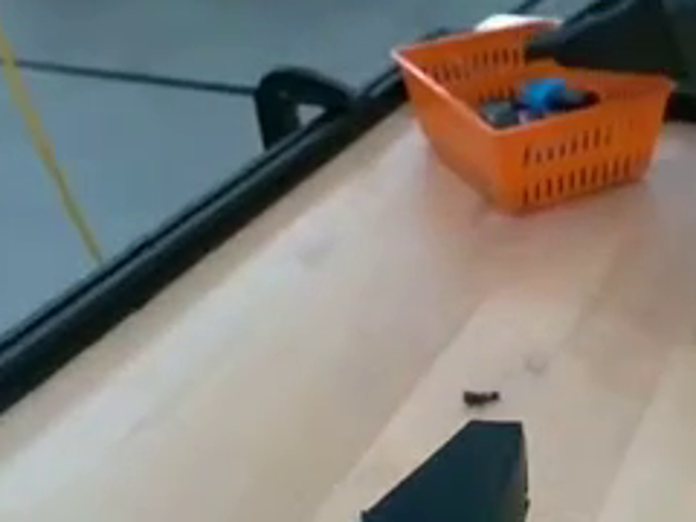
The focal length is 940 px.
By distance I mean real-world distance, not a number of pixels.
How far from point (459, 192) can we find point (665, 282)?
0.477 feet

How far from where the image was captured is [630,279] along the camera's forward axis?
432 millimetres

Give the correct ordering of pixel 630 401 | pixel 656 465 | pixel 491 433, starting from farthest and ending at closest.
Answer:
pixel 630 401 > pixel 656 465 > pixel 491 433

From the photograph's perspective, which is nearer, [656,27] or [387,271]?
[656,27]

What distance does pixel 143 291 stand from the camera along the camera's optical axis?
482mm

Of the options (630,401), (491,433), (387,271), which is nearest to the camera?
(491,433)

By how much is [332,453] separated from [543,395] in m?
0.086

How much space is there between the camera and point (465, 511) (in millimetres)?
76

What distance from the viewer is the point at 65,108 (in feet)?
10.516

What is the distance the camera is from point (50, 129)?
307.0cm

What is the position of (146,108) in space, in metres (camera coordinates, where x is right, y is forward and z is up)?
(-0.605, 3.090, 0.471)

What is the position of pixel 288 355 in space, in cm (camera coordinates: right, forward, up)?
(-2.4, 42.5, -4.2)

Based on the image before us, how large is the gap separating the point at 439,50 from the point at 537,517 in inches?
13.82

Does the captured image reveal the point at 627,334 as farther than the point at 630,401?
Yes

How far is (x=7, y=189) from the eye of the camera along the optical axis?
269.5 centimetres

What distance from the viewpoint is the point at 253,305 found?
0.465 m

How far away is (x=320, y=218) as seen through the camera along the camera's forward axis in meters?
0.532

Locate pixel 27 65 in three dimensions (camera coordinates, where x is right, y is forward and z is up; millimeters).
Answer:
(-1121, 3647, 702)

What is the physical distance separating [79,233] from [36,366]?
202.3 centimetres

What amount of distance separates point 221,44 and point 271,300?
3162 millimetres

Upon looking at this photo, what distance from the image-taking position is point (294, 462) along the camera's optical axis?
364mm

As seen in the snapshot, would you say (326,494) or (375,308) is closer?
(326,494)

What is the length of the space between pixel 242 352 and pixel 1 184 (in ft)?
8.116
